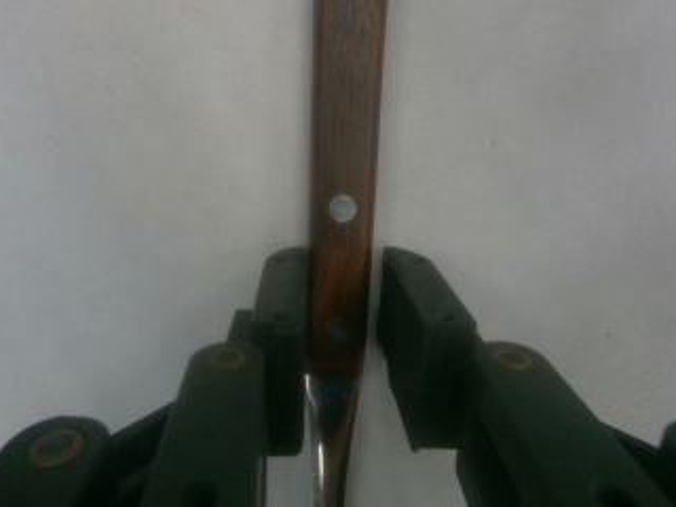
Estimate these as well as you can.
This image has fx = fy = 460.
[request] Say the depth of the surface at column 518, row 476. Use a full sentence.
[reply] Looking through the camera, the surface at column 518, row 476 is about 5.2 centimetres away.
[request] Between the surface at column 624, row 391 and the knife at column 343, row 159, which is nearer the lens? Use a full sentence.
[reply] In this photo, of the knife at column 343, row 159 and the surface at column 624, row 391, the one closer to the camera is the knife at column 343, row 159.
[request] Tell me the distance between the camera and the surface at column 269, row 121. Use a full sentence.
[reply] The camera sees the surface at column 269, row 121 at a depth of 10.8 centimetres.
[request] What's the range from the camera to the surface at column 537, row 108? Use a full sentence.
[reply] Relative to the camera, the surface at column 537, row 108 sits at a depth of 11.2 centimetres.
[request] How far away does the surface at column 645, row 284 sit from the point where this was shot? Use a full sentence.
[reply] In camera coordinates, the surface at column 645, row 284 has a depth of 11.5 centimetres.
[request] what depth is the surface at column 41, row 372 at
Use a full sentence.
[reply] The range from the camera to the surface at column 41, row 372 is 10.7 centimetres.
[request] Next, the distance between the surface at column 632, row 320 and the surface at column 269, row 121. Use a full sentence.
[reply] distance from the surface at column 632, row 320 to the surface at column 269, row 121 is roughly 9.9 centimetres
